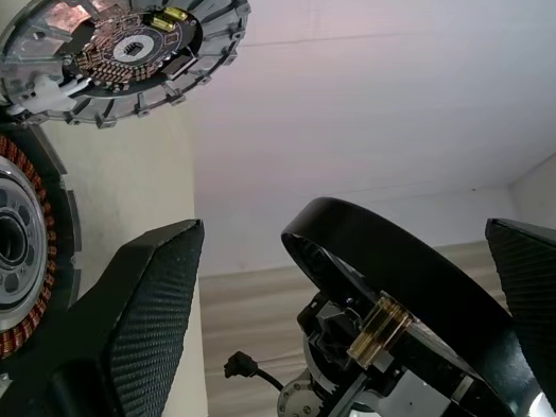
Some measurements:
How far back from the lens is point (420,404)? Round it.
19 cm
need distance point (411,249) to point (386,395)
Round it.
11 cm
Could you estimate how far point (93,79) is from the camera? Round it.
15 cm
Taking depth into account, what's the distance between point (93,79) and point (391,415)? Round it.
20 cm
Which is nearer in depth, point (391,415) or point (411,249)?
Point (411,249)
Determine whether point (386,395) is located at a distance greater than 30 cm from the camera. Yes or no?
No
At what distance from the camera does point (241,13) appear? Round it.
15 cm
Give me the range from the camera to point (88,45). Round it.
14 cm
